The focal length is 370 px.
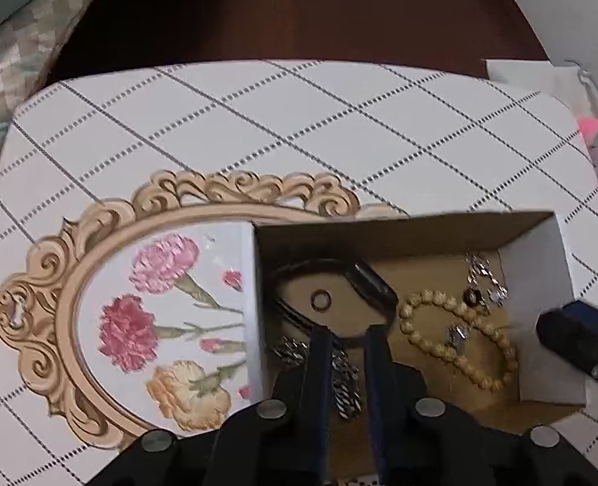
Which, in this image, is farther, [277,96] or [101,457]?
[277,96]

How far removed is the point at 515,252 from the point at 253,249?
0.179 m

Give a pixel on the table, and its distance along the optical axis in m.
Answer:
(278, 118), 0.272 m

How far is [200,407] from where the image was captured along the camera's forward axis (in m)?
0.209

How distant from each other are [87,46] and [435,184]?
107.1cm

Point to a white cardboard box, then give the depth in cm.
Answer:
(543, 273), 19.6 cm

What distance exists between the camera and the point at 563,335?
12.0 centimetres

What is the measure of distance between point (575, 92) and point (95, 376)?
0.946 metres

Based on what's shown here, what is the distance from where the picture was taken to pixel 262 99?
0.276 meters

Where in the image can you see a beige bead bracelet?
[460, 342]

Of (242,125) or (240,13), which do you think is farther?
(240,13)

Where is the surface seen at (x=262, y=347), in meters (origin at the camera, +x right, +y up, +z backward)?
(-0.017, -0.046, -0.161)

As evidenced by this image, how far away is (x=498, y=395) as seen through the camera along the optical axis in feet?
0.706

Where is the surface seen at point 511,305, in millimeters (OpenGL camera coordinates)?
(149, -45, -231)

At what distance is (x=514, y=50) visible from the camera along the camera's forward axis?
945mm

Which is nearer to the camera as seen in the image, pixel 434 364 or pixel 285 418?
pixel 285 418

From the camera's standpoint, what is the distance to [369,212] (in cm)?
25.2

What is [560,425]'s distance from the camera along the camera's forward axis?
0.687ft

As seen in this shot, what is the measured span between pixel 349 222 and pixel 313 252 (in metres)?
0.036

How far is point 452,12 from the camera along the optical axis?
0.971m

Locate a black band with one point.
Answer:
(333, 294)
